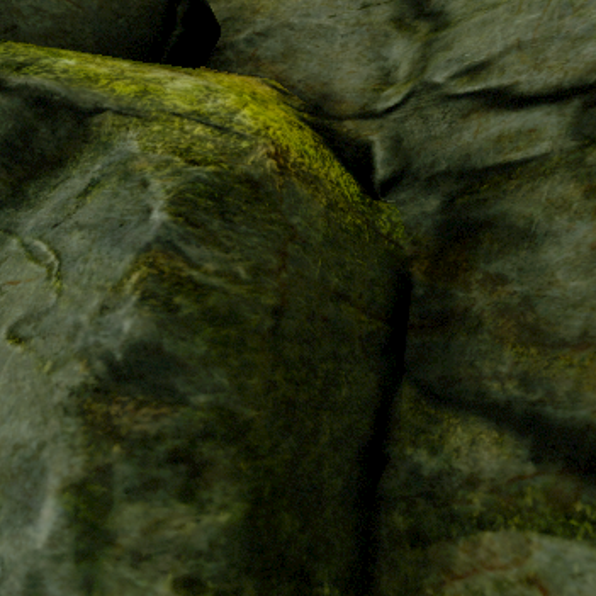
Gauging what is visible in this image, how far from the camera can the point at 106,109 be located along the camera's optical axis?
3.63 ft

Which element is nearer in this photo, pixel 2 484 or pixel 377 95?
pixel 2 484

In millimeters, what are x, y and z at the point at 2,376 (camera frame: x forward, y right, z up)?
(860, -452, -121)

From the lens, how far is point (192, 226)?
892 millimetres

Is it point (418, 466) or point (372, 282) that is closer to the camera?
point (418, 466)

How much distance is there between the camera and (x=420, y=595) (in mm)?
746

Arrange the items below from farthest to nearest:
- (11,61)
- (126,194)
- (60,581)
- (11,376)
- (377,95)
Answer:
(377,95) > (11,61) > (126,194) > (11,376) > (60,581)

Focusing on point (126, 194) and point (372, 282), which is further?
point (372, 282)

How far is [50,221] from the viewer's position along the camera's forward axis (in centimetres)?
104

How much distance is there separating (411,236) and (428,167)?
0.20 metres

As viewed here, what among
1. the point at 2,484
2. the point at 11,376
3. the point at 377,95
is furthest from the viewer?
the point at 377,95

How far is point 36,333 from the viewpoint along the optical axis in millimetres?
875

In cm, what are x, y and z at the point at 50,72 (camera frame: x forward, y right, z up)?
(118, -52, 47)

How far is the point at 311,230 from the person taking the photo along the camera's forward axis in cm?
102

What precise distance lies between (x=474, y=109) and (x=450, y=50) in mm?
265

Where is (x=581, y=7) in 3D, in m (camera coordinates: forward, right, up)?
(1.11, 0.59, 0.60)

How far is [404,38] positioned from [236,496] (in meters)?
1.37

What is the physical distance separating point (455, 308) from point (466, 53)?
26.6 inches

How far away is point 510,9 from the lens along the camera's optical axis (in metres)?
1.29

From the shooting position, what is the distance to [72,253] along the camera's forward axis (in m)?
0.94

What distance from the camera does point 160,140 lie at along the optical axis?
104cm

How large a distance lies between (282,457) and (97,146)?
0.71 metres

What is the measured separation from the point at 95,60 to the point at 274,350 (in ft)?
3.02
